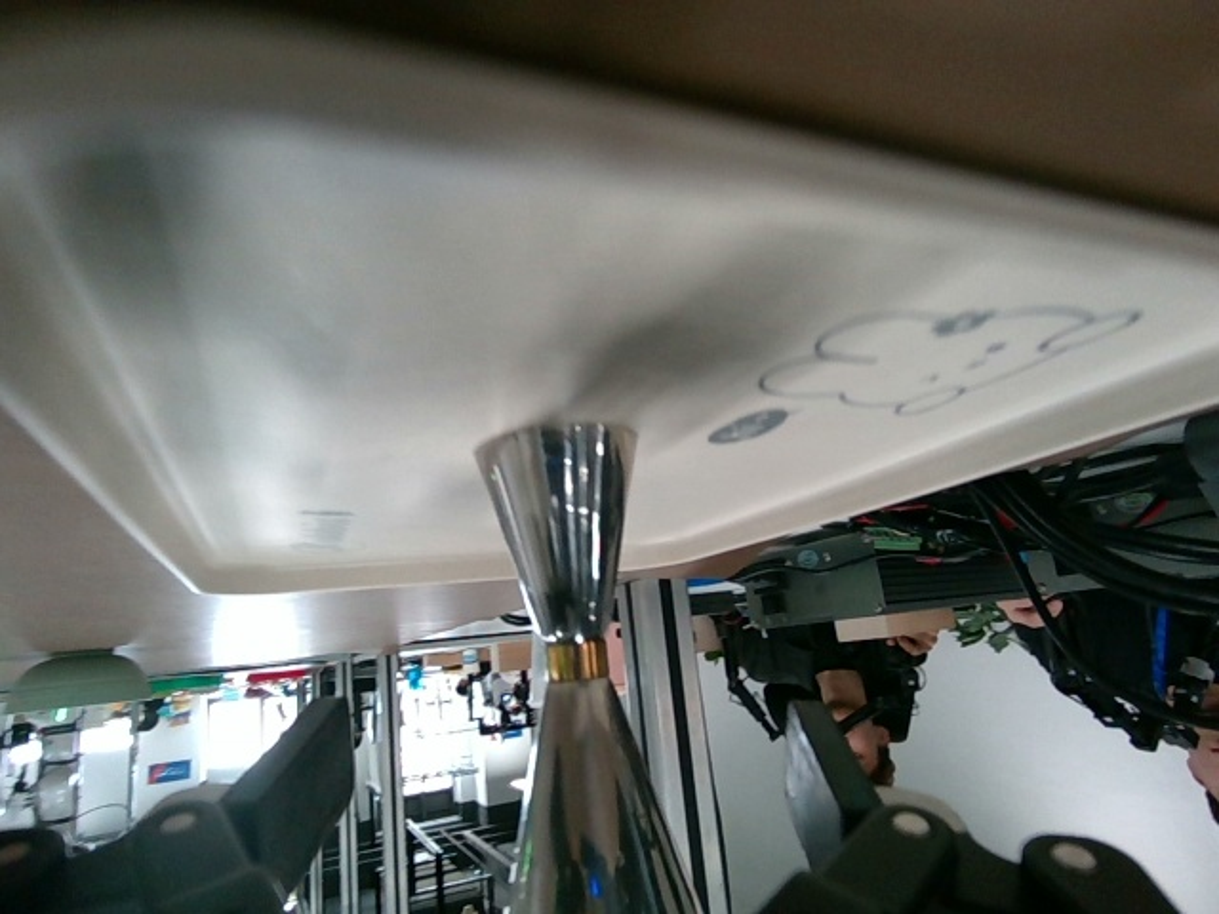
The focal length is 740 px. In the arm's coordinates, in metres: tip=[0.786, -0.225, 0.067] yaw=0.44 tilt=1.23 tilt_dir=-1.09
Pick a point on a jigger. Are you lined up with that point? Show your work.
Jigger: at (595, 846)
Going straight down, the gripper lands at: (560, 660)
Error right in the picture ≈ 0.004 m
Error up in the picture ≈ 0.017 m (measured in the arm's xy plane; from this camera angle, the point appears below the landing spot)
Picture right, in the arm's axes = (cos(yaw), sin(yaw)) = (cos(0.44), sin(0.44)) = (0.905, 0.426)
Picture up, in the arm's axes = (-sin(yaw), cos(yaw)) = (-0.426, 0.905)
Move = error right × picture right + error up × picture up = 0.004 × (0.905, 0.426) + 0.017 × (-0.426, 0.905) = (-0.004, 0.017) m
Target = tip + move = (0.786, -0.225) + (-0.004, 0.017) = (0.782, -0.208) m
Distance to move = √((-0.004)² + 0.017²) = 0.017 m
Lined up (within 0.02 m)? 0.017 < 0.02, so yes
